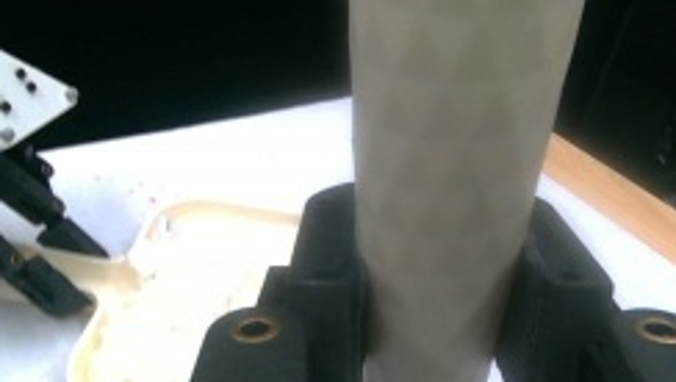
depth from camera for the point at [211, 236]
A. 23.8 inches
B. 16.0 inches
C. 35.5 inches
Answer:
B
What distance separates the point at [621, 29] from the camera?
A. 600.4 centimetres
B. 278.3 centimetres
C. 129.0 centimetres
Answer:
C
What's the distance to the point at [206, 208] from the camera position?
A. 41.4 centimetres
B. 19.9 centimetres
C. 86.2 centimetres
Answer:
A
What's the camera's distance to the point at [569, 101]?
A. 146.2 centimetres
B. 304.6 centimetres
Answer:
A
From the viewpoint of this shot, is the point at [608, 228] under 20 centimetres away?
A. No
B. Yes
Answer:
A
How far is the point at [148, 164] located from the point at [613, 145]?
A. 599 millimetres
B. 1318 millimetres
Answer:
B
